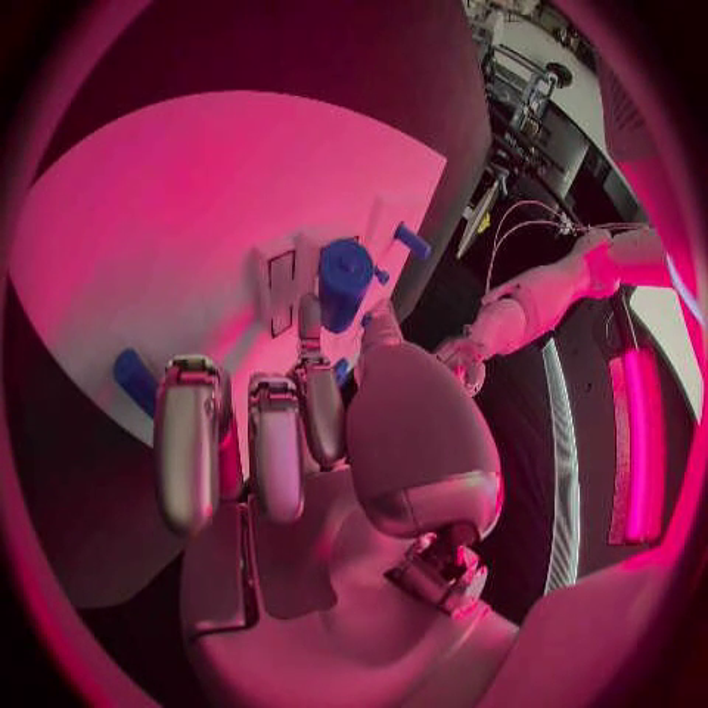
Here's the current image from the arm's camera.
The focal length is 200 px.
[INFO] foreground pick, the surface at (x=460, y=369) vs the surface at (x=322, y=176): surface at (x=322, y=176)
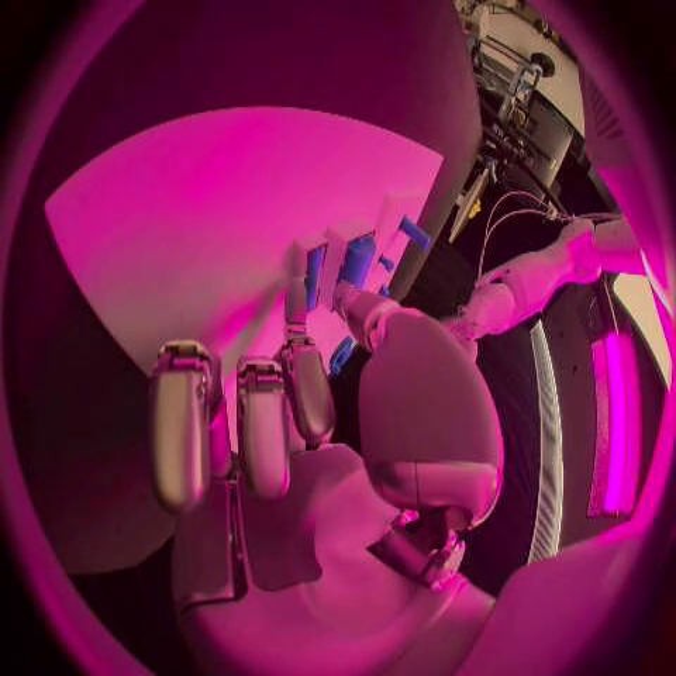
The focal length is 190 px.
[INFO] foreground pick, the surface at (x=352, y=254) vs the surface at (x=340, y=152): surface at (x=340, y=152)
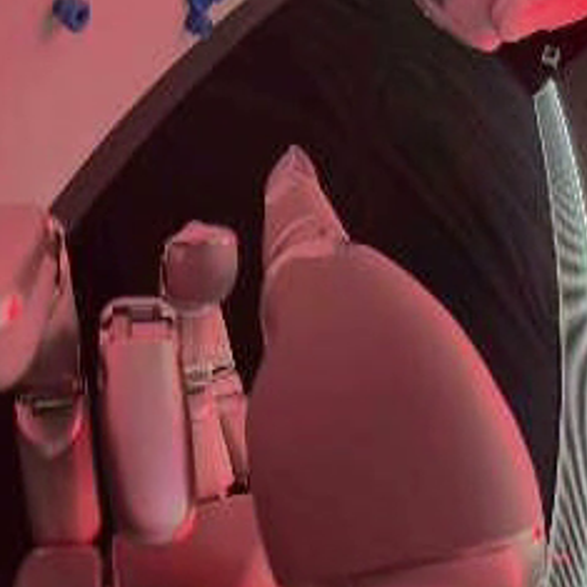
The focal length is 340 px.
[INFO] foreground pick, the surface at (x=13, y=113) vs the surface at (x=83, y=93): surface at (x=13, y=113)
